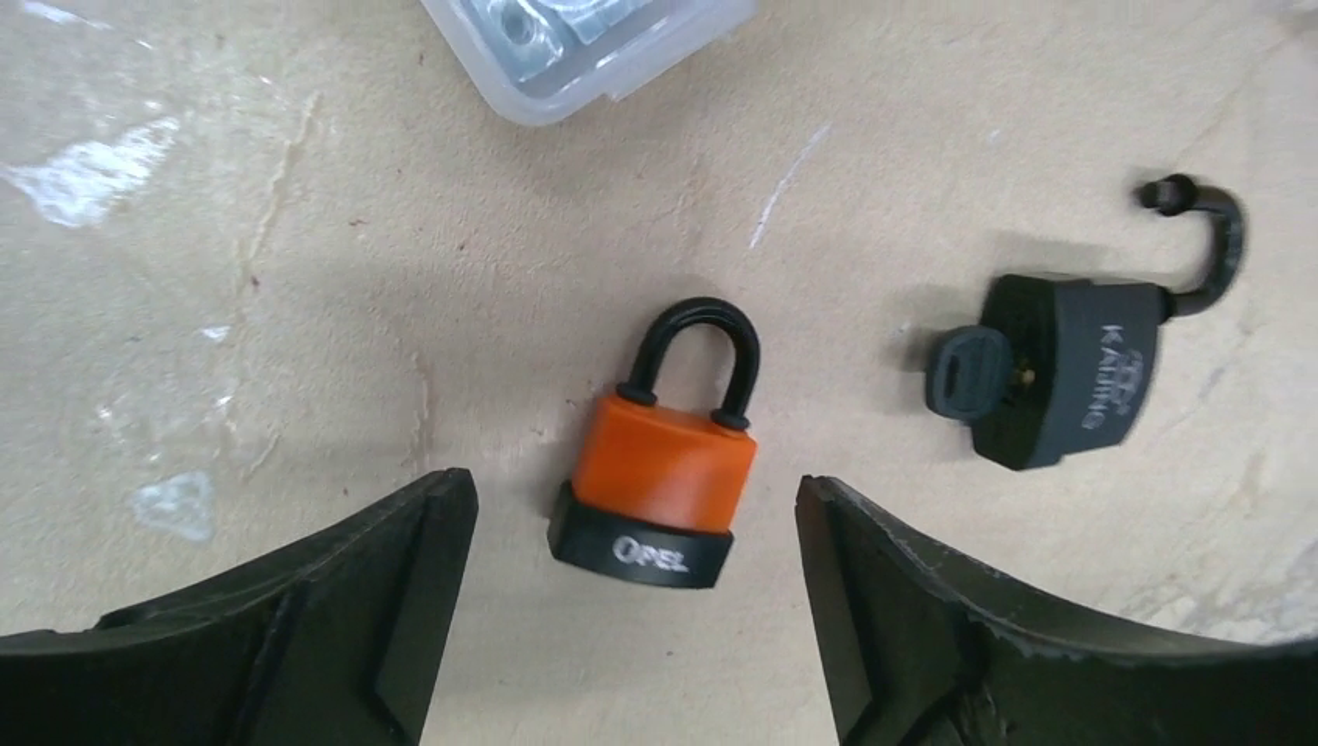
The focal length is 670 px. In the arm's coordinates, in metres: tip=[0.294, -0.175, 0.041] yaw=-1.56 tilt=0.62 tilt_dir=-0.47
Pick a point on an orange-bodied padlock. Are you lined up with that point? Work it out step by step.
Orange-bodied padlock: at (652, 490)
Where the gripper would land if it went straight down: (619, 466)
Gap right in the image ≈ 0.008 m
Gap up in the image ≈ -0.007 m
Image right, in the arm's axes = (cos(yaw), sin(yaw)) = (cos(-1.56), sin(-1.56)) = (0.011, -1.000)
Image up, in the arm's axes = (-sin(yaw), cos(yaw)) = (1.000, 0.011)
Move = gap right × image right + gap up × image up = 0.008 × (0.011, -1.000) + (-0.007) × (1.000, 0.011) = (-0.007, -0.008) m
New position = tip + move = (0.294, -0.175) + (-0.007, -0.008) = (0.287, -0.183) m
Length of the move = √((-0.007)² + (-0.008)²) = 0.011 m
Lined up (within 0.02 m)? 0.011 < 0.02, so yes
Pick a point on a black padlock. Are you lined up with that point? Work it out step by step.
Black padlock: at (1040, 373)
Where the gripper would land if it went straight down: (619, 466)
Gap right in the image ≈ 0.119 m
Gap up in the image ≈ 0.015 m
Image right, in the arm's axes = (cos(yaw), sin(yaw)) = (cos(-1.56), sin(-1.56)) = (0.011, -1.000)
Image up, in the arm's axes = (-sin(yaw), cos(yaw)) = (1.000, 0.011)
Move = gap right × image right + gap up × image up = 0.119 × (0.011, -1.000) + 0.015 × (1.000, 0.011) = (0.016, -0.119) m
New position = tip + move = (0.294, -0.175) + (0.016, -0.119) = (0.310, -0.294) m
Length of the move = √(0.016² + (-0.119)²) = 0.120 m
Lined up (within 0.02 m)? 0.120 ≥ 0.02, so no
